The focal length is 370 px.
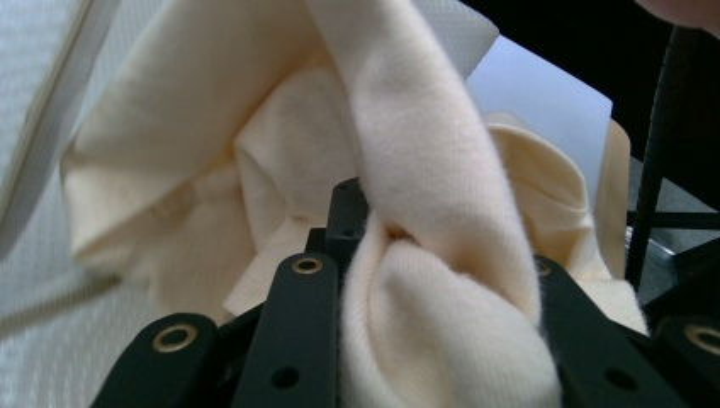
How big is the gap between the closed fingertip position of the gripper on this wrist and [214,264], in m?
0.10

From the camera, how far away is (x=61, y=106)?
185 millimetres

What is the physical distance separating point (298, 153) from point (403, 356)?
0.386 feet

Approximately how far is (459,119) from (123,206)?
0.15 meters

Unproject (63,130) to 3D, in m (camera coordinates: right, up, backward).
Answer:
(-0.146, 0.037, -0.180)

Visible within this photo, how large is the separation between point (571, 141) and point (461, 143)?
0.853ft

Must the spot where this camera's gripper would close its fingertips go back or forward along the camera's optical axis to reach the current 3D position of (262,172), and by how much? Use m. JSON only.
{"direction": "forward", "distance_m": 0.060}

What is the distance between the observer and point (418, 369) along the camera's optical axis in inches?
2.39

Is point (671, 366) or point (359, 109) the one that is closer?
point (671, 366)

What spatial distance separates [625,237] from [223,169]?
0.979ft

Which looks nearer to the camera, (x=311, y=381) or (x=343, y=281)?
(x=311, y=381)

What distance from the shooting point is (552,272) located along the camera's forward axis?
78 mm

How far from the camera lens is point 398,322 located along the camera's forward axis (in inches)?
2.63

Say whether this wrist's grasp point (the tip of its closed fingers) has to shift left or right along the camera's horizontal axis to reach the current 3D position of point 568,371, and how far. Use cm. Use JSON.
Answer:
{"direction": "right", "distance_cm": 2.1}

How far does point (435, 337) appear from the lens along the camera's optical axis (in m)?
0.06

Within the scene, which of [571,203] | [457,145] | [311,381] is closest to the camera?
[311,381]

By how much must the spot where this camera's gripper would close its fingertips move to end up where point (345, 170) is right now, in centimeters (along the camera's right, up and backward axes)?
(-1.6, 1.7, -5.0)

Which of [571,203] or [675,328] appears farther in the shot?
[571,203]

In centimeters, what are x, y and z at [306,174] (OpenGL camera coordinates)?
(-2.4, 1.3, -16.6)

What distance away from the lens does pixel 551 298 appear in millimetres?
70

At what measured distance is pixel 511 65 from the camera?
1.028 feet

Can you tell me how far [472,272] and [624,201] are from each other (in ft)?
0.97

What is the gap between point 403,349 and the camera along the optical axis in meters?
0.06

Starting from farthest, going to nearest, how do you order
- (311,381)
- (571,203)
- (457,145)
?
(571,203)
(457,145)
(311,381)

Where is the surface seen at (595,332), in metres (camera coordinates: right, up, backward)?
(0.040, -0.022, -0.062)

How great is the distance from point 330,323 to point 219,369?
0.02 m

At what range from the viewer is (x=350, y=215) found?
9.9 centimetres
